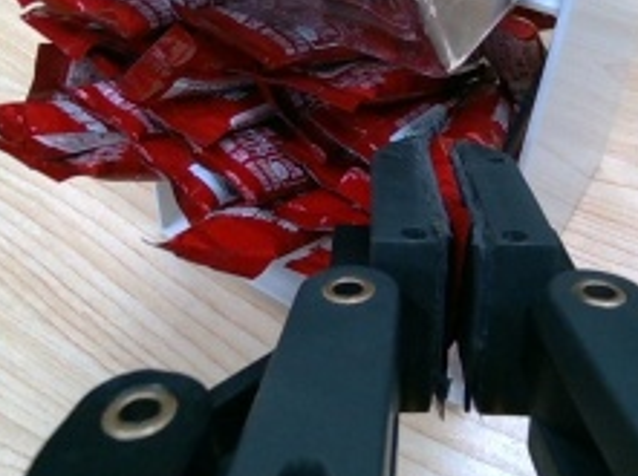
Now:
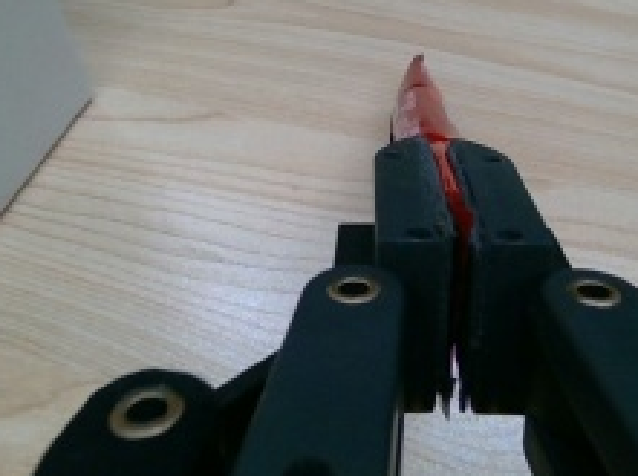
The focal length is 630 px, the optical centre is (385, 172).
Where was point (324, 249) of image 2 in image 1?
out of view
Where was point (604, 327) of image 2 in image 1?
on the gripper
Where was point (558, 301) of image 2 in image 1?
on the gripper
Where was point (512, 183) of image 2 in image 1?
on the gripper
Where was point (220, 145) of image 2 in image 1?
out of view
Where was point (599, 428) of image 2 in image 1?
on the gripper
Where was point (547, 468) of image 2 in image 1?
on the gripper
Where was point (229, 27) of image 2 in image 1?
out of view
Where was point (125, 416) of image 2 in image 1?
on the gripper
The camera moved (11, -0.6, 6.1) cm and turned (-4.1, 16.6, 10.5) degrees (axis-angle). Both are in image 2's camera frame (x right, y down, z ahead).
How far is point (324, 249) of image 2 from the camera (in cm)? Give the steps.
In image 1: out of view, so can't triangulate
Estimated depth ≈ 18.7 cm
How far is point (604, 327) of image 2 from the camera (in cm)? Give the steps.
In image 1: it moves with the camera, so can't triangulate
Estimated depth ≈ 6.7 cm
